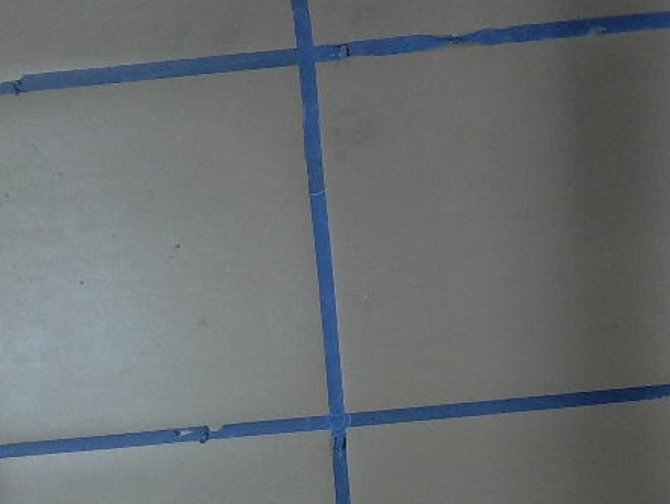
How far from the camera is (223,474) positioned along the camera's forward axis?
0.482 meters

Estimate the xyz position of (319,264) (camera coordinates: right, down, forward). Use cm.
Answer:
(-1.0, 0.8, 46.0)

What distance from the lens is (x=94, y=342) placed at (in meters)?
0.464

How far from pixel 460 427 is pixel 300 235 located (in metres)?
0.172

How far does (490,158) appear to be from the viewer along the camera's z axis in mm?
452

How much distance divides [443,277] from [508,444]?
0.418 feet

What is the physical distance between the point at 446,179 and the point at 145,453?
275mm

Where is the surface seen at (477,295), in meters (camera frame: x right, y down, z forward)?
(0.094, 0.029, 0.467)

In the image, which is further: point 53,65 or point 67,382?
point 67,382

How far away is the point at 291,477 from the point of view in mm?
484

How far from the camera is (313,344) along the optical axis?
469 mm

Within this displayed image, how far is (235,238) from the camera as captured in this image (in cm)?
45.6

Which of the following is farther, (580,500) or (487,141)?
(580,500)

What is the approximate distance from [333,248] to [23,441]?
25.2cm

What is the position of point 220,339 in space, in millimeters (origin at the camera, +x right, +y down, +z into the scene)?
(-77, 59, 466)

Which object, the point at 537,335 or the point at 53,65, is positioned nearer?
the point at 53,65

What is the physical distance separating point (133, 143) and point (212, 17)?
91 mm

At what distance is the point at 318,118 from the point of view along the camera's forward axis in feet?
1.462

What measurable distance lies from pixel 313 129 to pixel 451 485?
0.261 metres

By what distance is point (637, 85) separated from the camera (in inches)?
17.60

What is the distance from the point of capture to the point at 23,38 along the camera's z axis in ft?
1.421
